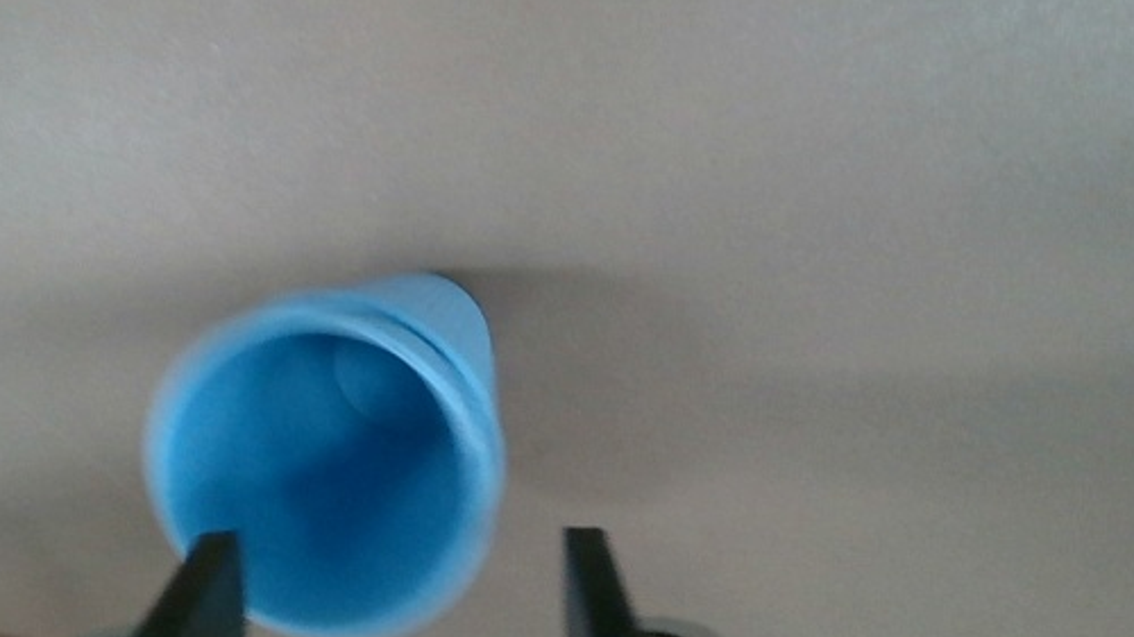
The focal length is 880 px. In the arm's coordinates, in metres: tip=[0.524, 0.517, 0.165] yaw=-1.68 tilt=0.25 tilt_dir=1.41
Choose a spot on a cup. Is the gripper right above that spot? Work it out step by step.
Cup: at (325, 427)
Going straight down, the gripper lands at: (457, 482)
Gap right in the image ~ -0.058 m
Gap up in the image ~ -0.009 m (measured parallel to the ground, though from here the point appears above the landing spot)
Image right, in the arm's axes = (cos(yaw), sin(yaw)) = (cos(-1.68), sin(-1.68)) = (-0.109, -0.994)
Image up, in the arm's axes = (-sin(yaw), cos(yaw)) = (0.994, -0.109)
Move = gap right * image right + gap up * image up = -0.058 * (-0.109, -0.994) + (-0.009) * (0.994, -0.109) = (-0.003, 0.059) m
New position = tip + move = (0.524, 0.517) + (-0.003, 0.059) = (0.521, 0.576) m
Length of the move = sqrt((-0.003)**2 + 0.059**2) = 0.059 m
Lined up (within 0.02 m)? 0.059 >= 0.02, so no
